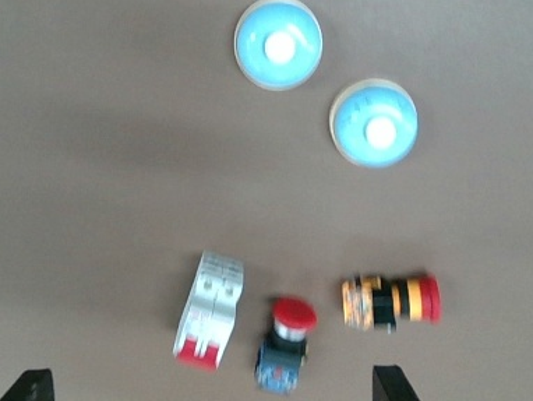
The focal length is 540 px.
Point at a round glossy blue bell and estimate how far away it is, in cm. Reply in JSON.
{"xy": [278, 38], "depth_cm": 35.7}
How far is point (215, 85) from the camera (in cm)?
41.0
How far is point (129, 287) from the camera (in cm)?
47.0
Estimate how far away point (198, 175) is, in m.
0.434
